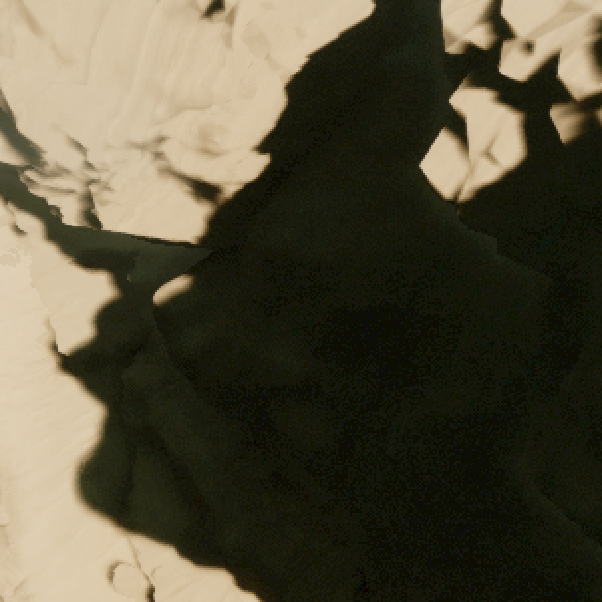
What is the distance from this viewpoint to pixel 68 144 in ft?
73.1

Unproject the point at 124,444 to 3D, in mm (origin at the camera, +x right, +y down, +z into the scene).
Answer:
(-6713, 5178, 23972)

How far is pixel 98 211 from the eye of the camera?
23.2 metres

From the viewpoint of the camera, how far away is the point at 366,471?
55.9 feet

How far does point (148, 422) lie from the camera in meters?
24.0

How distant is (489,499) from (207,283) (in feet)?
36.7

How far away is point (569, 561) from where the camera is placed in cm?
1494

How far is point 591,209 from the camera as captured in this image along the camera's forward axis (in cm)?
1176

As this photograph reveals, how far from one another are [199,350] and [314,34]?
10619 millimetres

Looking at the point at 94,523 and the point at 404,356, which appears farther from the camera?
the point at 94,523

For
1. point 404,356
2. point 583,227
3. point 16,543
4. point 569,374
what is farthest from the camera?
point 16,543

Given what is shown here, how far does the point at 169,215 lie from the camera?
2191 centimetres

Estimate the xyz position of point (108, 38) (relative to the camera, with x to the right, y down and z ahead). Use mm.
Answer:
(-6882, -9417, 20843)

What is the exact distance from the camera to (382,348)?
17.5 m

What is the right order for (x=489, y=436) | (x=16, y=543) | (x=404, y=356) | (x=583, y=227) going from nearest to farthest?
1. (x=583, y=227)
2. (x=489, y=436)
3. (x=404, y=356)
4. (x=16, y=543)

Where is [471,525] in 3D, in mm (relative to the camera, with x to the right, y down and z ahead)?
(3432, 4613, 15593)

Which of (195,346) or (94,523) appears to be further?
(94,523)

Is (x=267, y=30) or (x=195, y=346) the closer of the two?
(x=267, y=30)

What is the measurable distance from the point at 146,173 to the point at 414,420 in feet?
42.0

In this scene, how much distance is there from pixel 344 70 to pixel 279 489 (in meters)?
14.1

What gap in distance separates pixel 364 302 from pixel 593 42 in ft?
25.6

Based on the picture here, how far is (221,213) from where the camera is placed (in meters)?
22.2

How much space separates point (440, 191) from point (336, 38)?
861 cm
